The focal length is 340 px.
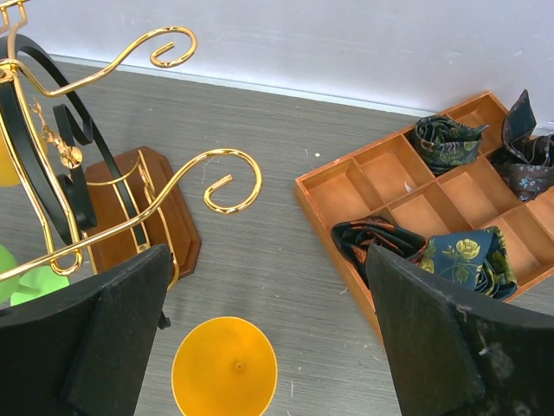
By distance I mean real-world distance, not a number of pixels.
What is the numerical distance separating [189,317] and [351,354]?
21.0 centimetres

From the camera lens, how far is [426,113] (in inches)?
22.33

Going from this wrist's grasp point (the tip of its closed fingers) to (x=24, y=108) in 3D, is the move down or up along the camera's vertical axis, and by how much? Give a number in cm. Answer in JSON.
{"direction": "up", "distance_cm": 8.1}

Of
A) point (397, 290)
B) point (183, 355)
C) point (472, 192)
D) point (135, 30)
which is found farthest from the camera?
point (135, 30)

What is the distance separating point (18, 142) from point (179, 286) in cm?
28.7

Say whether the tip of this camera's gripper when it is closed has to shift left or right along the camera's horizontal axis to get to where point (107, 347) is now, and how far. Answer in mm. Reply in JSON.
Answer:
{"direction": "left", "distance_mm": 44}

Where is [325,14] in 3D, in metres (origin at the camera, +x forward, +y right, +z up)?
(0.459, 0.073, 0.269)

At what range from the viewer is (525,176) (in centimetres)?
43.1

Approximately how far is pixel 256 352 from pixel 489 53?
1.630ft

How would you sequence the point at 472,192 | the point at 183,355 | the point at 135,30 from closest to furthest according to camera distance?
the point at 183,355
the point at 472,192
the point at 135,30

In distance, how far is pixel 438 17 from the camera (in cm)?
43.4

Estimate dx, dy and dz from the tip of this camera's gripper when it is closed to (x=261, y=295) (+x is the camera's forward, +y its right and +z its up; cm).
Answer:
(29.9, -1.2, -9.2)

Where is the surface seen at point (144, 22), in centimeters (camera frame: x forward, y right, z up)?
(52.3, -19.9, 29.4)

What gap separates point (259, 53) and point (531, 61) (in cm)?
39.1

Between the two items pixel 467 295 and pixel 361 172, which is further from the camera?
pixel 361 172

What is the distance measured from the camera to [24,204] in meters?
0.49

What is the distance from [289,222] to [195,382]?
260 mm

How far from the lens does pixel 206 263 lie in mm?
463

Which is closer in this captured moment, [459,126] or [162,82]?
[459,126]

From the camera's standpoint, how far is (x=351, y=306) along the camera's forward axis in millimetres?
444

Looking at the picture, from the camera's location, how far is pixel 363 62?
0.52 metres

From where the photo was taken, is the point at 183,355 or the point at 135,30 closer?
the point at 183,355

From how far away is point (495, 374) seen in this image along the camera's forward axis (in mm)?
64

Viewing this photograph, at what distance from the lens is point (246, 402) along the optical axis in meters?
0.27

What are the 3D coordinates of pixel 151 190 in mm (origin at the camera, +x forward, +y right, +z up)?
(485, -172, 31)

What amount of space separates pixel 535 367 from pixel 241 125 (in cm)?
53.0

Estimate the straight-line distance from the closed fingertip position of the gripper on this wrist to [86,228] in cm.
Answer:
16.4
